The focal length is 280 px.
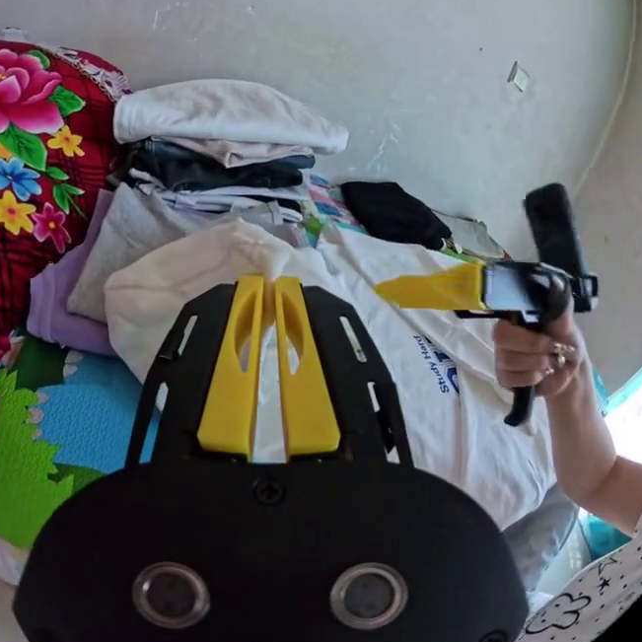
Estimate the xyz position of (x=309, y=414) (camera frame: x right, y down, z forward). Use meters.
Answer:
(-0.003, 0.025, 0.072)

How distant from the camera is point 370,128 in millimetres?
796

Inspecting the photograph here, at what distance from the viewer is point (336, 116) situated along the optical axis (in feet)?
2.426

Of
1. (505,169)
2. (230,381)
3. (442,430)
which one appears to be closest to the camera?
(230,381)

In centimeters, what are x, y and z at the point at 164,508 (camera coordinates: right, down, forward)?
(-2.9, 4.0, 4.4)

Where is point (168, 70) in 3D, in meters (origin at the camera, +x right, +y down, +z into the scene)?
(-0.408, -0.690, 0.481)

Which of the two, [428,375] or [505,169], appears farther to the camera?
[505,169]

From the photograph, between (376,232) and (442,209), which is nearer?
(376,232)

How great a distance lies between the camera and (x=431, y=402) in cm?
41.6

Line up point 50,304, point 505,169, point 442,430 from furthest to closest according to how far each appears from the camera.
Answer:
point 505,169
point 442,430
point 50,304

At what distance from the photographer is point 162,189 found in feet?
1.325

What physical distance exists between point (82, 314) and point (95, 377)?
0.241ft

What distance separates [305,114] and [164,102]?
0.289 m

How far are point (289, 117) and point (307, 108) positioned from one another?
100 millimetres

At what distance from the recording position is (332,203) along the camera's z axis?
0.813 meters

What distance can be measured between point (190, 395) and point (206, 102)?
0.573 m

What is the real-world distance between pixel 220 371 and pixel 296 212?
50.3 centimetres

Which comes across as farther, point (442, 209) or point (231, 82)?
point (442, 209)

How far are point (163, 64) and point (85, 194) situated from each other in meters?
0.528

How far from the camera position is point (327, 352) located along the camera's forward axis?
0.286 feet

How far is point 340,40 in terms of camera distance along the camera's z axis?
0.536 m

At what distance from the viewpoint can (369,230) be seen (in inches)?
29.30

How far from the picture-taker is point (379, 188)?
0.901m
